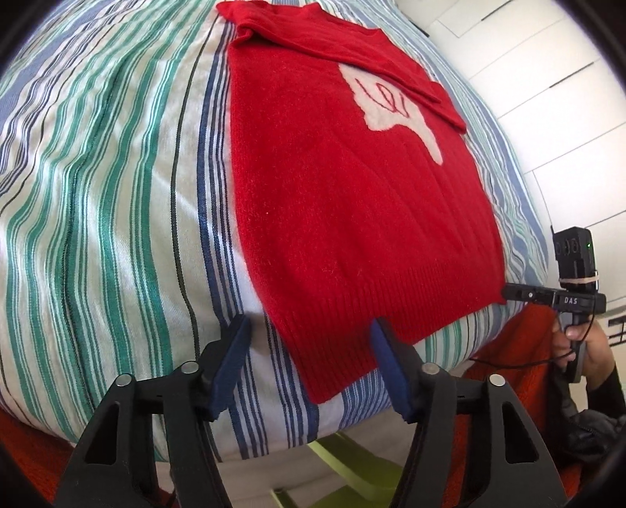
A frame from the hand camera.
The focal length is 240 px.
Question: What distance is the striped bed seen at (109, 187) from the camera at? Answer in a sentence.
Answer: The distance between the lens and the striped bed seen at (109, 187) is 8.9 cm.

Question: Which is farther away in this picture, point (244, 347) or point (408, 279)? Answer in a sentence.
Answer: Checking point (244, 347) against point (408, 279), the farther from the camera turns out to be point (408, 279).

Question: I want to know how far point (233, 154) is from the camera. Answer in a sentence.
Answer: Point (233, 154) is at a depth of 12.6 cm.

Question: Taking point (301, 291) as the reference, how far behind it is point (275, 99) in depth? Answer in a sentence.
Answer: Along the optical axis, point (275, 99) is offset behind point (301, 291) by 2.9 cm.

Question: Could you tell me how far apart the striped bed seen at (109, 187) and point (301, 291) really are? Answer in a sentence.
Answer: Measured in 3D, the distance from the striped bed seen at (109, 187) to point (301, 291) is 11.6 cm.

Question: How far away does point (124, 185) sit from the point where this was shot? Answer in a sentence.
Answer: The distance from the camera to point (124, 185) is 9.3 cm.

